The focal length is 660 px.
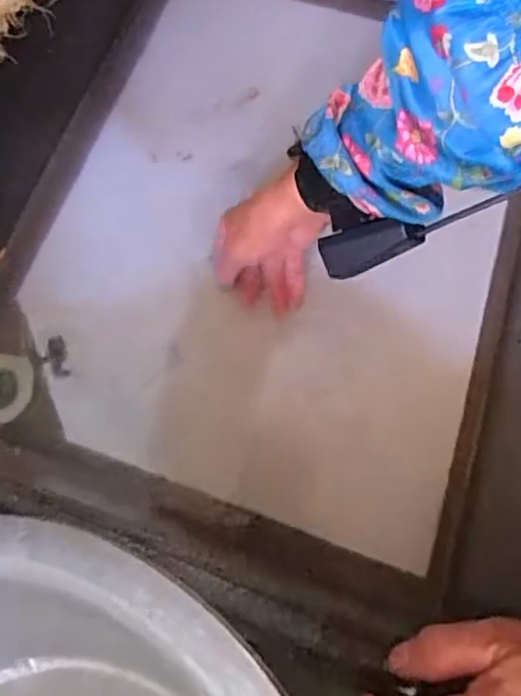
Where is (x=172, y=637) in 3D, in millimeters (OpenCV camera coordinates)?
(-37, 118, 310)

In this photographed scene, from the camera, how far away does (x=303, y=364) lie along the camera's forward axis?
57.2 centimetres

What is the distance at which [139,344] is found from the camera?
1.899 feet

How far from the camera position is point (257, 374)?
57.1 centimetres

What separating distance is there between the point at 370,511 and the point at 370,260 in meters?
0.204

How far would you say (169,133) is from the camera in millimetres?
609

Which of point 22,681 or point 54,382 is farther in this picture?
point 54,382

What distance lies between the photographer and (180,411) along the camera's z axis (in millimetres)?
565

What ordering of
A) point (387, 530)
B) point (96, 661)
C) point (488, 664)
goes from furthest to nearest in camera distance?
point (387, 530) → point (96, 661) → point (488, 664)

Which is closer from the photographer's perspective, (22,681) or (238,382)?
(22,681)

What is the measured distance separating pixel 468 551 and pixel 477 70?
1.088 feet

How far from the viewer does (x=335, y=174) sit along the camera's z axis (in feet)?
1.325

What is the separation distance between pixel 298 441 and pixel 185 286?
16.5cm

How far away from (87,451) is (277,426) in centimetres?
15.3

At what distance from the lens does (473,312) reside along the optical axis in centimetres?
55.3

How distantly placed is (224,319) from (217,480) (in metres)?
0.129

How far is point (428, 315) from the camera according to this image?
56.0cm

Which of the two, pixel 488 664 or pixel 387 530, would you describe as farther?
pixel 387 530

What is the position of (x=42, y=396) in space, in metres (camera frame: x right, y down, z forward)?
(-0.182, 0.036, 0.568)

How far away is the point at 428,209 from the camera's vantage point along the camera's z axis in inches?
16.35

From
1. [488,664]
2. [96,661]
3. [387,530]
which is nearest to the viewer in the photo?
[488,664]

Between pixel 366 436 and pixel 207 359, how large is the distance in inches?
5.71

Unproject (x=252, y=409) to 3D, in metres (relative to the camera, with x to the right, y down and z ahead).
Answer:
(-0.006, 0.047, 0.568)
